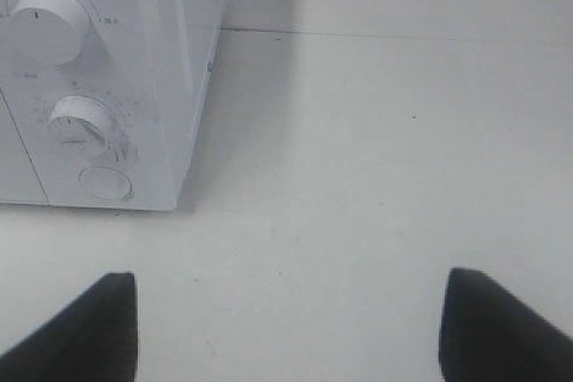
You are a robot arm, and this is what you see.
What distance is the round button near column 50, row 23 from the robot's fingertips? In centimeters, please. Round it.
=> 24 cm
